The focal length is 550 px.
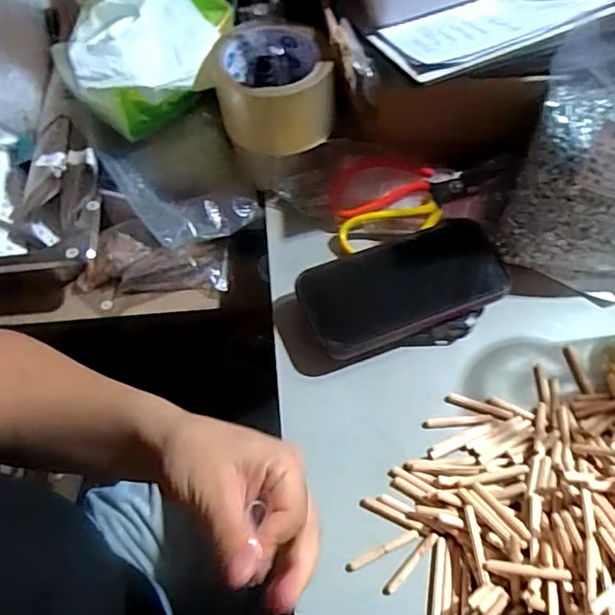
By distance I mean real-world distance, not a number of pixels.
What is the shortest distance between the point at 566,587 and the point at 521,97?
353mm

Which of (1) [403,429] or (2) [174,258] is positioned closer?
(1) [403,429]

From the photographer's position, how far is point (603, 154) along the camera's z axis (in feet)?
1.214

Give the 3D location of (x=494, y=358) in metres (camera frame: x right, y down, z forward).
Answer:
(0.150, 0.041, 0.424)

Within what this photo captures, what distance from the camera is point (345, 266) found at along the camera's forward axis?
17.86 inches

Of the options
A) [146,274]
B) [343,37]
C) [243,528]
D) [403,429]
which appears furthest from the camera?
[146,274]

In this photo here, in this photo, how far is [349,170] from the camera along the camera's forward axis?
1.650ft

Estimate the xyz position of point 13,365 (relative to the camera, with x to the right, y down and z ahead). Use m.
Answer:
(-0.196, 0.042, 0.394)

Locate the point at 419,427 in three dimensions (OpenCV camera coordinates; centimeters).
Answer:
(8.3, 9.0, 39.4)

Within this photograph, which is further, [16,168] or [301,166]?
[16,168]

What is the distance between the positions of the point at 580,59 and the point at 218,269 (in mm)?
356

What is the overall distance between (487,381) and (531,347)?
0.049 meters

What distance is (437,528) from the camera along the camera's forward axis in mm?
344

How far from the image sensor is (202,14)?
497 millimetres

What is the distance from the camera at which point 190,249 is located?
1.850ft

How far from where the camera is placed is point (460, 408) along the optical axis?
0.400 metres

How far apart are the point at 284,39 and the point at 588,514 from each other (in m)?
0.429

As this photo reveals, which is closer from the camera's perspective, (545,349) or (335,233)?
(545,349)

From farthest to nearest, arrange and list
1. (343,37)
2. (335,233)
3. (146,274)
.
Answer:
(146,274)
(335,233)
(343,37)

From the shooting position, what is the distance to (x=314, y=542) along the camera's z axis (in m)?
0.298

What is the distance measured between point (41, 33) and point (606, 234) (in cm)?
58.1

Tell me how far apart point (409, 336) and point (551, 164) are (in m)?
0.164

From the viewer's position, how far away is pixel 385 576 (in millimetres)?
335
